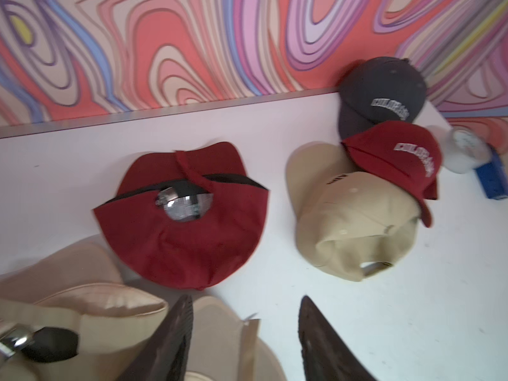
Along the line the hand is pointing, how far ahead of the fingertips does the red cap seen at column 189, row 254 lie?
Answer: ~6.2 inches
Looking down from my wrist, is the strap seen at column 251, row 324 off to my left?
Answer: no
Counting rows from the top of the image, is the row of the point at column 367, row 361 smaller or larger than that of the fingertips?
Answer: larger
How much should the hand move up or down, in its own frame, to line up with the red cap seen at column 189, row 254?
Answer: down: 4.6 inches
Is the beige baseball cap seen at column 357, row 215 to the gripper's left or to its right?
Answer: right
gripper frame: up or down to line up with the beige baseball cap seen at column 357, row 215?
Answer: down
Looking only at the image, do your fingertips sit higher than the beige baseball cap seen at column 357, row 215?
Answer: no
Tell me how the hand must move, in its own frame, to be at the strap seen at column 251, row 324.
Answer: right: 0.5 inches; down: 8.0 inches; forward: 4.7 inches
